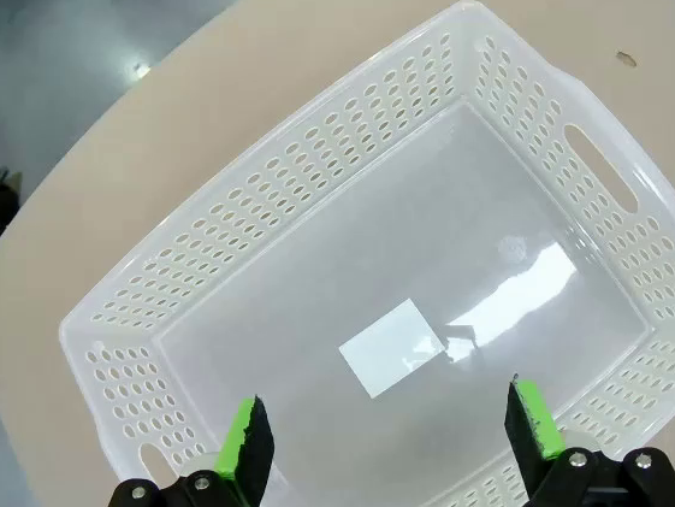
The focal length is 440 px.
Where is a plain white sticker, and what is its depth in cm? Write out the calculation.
Position in the image: (401, 342)
Endpoints: (355, 372), (428, 323)
Apparent size = sqrt((428 - 355)^2 + (372 - 323)^2) = 88 px
Real size ≈ 5.0 cm
Depth = focal length * real size / apparent size = 440 * 5.0 / 88 = 25.0 cm
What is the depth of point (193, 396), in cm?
25.7
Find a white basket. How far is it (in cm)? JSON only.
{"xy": [427, 183], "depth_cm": 25.2}
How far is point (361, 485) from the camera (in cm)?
23.3
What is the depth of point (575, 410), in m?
0.220
